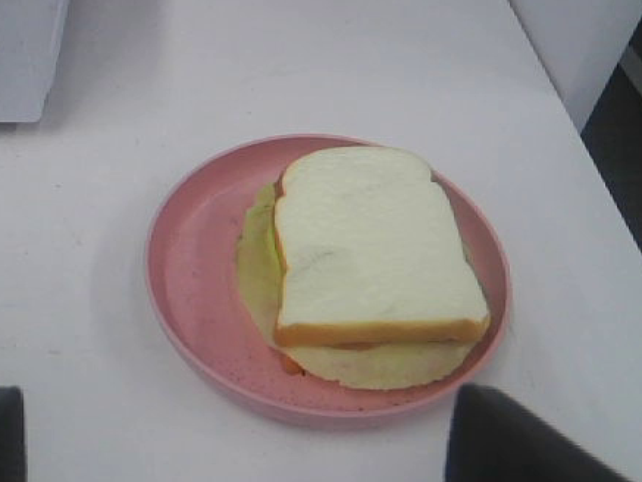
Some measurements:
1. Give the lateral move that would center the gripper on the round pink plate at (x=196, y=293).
Left 2.0 centimeters.
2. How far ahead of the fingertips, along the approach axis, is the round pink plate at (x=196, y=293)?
30.1 centimeters.
